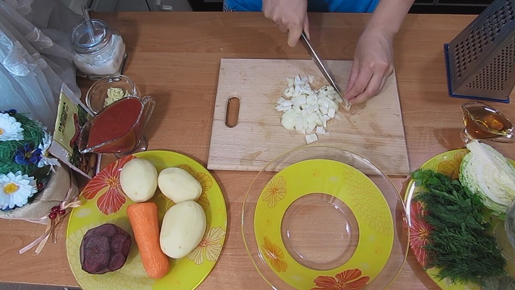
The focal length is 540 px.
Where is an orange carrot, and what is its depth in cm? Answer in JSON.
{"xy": [148, 238], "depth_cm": 80.5}
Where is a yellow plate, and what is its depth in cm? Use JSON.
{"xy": [114, 212], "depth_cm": 86.1}
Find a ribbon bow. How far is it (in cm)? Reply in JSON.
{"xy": [53, 221], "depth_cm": 85.2}
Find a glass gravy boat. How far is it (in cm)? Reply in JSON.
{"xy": [118, 127], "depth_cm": 86.4}
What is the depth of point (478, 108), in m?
0.912
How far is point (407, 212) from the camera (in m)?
0.838
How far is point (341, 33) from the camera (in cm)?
103.8
